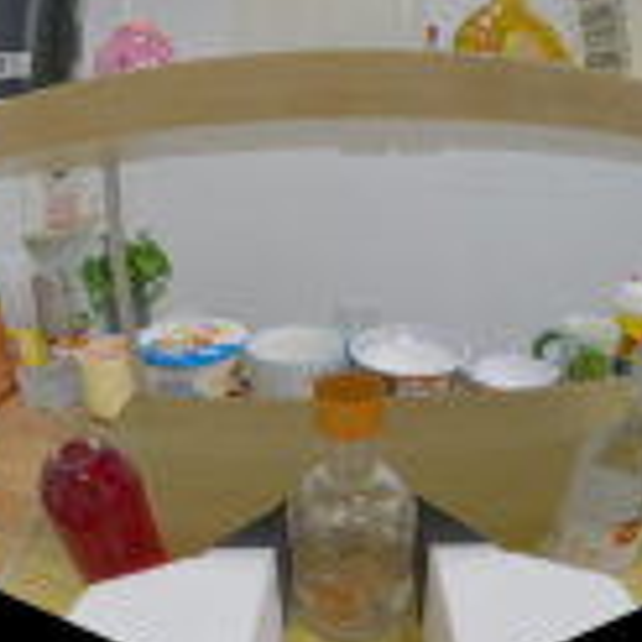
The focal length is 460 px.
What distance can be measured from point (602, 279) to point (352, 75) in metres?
2.33

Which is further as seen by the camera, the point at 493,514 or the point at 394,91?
the point at 493,514

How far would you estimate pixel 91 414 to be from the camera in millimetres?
563

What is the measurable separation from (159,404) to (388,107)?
0.28 m

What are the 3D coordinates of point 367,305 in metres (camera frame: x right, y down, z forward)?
(0.208, -0.067, 2.018)

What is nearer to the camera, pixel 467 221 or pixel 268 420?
pixel 268 420

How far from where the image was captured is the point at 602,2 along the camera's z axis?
7.8 centimetres

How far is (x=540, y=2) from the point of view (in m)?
1.51

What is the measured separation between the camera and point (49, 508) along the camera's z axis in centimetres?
12.1

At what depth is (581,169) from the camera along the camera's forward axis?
1.77 metres

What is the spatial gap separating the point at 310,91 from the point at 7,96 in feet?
0.26

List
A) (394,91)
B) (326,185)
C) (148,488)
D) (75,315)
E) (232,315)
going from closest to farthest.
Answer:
1. (394,91)
2. (148,488)
3. (75,315)
4. (326,185)
5. (232,315)

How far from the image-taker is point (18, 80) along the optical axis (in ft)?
0.27

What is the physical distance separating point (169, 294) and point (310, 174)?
84.5cm

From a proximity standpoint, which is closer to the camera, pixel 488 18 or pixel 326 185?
pixel 488 18

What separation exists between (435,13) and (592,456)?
2.02m

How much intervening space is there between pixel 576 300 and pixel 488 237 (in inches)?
22.96

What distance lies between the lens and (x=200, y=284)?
2.01 m

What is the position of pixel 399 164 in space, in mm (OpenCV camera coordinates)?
(325, -651, 1807)

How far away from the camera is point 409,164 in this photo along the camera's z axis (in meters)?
1.80

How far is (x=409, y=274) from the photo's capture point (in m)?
1.96

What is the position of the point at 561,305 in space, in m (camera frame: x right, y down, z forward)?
(1.154, -0.058, 1.988)

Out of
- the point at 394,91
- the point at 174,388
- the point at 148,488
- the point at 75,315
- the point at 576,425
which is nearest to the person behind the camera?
the point at 394,91
